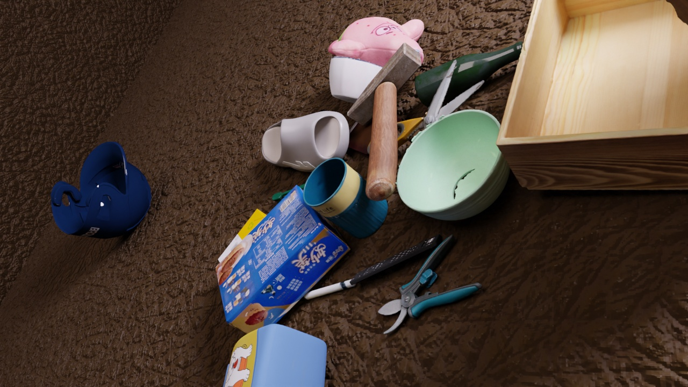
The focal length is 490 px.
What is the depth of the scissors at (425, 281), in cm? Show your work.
Edge pixels: (386, 334), (476, 282)
True size across the line of sight ≈ 12.7 cm
Size in pixels = √((476 - 386)² + (334 - 282)²) = 104 px
Depth = focal length · true size / size in pixels = 490 · 12.7 / 104 = 59.8 cm
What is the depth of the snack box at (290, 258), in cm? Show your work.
Edge pixels: (226, 320), (331, 230)
True size across the line of sight ≈ 22.2 cm
Size in pixels = √((331 - 226)² + (320 - 230)²) = 138 px
Depth = focal length · true size / size in pixels = 490 · 22.2 / 138 = 78.8 cm
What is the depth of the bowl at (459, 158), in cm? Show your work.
Edge pixels: (397, 170), (509, 170)
True size across the line of sight ≈ 14.2 cm
Size in pixels = 509 - 397 = 112 px
Depth = focal length · true size / size in pixels = 490 · 14.2 / 112 = 62.1 cm
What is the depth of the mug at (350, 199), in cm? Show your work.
Edge pixels: (312, 171), (378, 229)
True size across the line of sight ≈ 13.3 cm
Size in pixels = √((378 - 312)² + (229 - 171)²) = 88 px
Depth = focal length · true size / size in pixels = 490 · 13.3 / 88 = 74.1 cm
